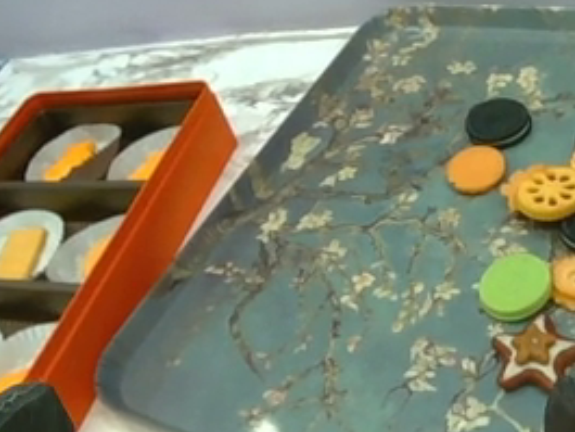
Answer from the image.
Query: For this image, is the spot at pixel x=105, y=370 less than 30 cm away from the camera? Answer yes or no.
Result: no
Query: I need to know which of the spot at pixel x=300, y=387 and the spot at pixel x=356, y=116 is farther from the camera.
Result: the spot at pixel x=356, y=116
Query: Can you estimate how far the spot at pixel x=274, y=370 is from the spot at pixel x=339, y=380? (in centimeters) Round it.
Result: 5 cm
